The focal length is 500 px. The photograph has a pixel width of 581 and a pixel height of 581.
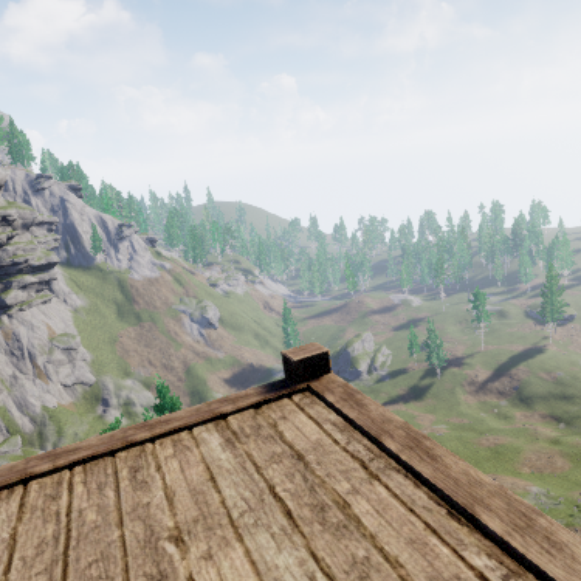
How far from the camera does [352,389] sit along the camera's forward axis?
363cm

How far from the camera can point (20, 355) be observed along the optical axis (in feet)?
256

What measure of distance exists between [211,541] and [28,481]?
149cm

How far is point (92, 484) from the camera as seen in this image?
3108mm

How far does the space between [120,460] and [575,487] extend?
58.3m

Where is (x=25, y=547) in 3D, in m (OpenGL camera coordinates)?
(-1.28, -1.26, -2.64)

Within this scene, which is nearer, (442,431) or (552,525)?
(552,525)

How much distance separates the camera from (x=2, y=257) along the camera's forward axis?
264 ft

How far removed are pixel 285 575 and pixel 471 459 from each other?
2500 inches

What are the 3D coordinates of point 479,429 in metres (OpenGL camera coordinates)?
(26.49, -19.27, -67.32)

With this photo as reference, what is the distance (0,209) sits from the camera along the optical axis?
263ft

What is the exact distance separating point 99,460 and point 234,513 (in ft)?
4.01

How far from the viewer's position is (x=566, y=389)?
242 ft

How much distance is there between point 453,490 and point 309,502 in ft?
2.35

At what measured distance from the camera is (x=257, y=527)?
2.44 meters

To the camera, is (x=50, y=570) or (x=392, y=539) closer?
(x=392, y=539)

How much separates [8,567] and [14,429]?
7972 centimetres

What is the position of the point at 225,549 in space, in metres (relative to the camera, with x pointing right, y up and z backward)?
(-0.28, -1.17, -2.34)

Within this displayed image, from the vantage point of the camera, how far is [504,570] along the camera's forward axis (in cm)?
191

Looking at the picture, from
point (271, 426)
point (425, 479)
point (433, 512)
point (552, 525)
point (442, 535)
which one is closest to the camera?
point (552, 525)

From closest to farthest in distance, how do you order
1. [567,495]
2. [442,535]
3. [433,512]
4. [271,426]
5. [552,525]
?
[552,525] < [442,535] < [433,512] < [271,426] < [567,495]

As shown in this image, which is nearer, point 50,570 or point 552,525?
point 552,525

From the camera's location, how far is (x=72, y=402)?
79858 millimetres
